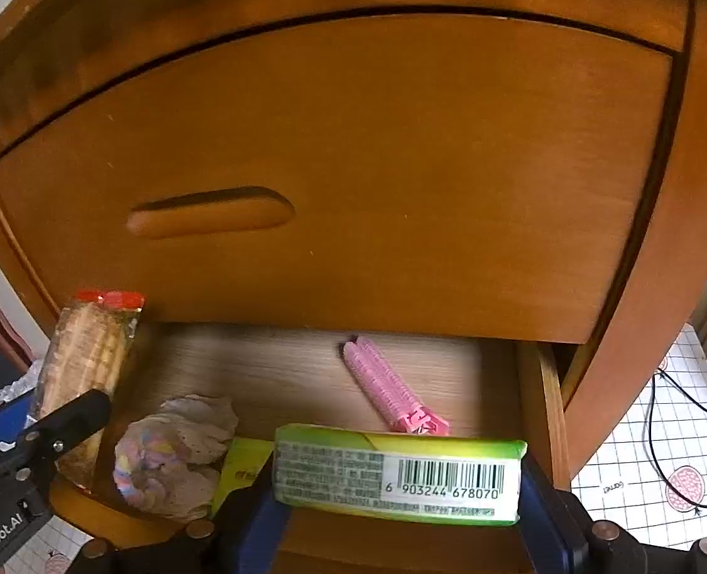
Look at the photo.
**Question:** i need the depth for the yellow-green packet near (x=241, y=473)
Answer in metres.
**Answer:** It's about 0.223 m away.

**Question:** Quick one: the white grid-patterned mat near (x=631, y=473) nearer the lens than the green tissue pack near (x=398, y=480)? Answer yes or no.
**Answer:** No

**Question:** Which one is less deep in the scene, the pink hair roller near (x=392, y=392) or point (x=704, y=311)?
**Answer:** The pink hair roller near (x=392, y=392) is in front.

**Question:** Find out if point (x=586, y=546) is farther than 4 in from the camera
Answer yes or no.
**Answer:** No

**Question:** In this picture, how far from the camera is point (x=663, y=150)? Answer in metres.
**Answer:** Depth: 0.102 m.

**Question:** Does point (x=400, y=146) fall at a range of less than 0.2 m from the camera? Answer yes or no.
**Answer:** Yes

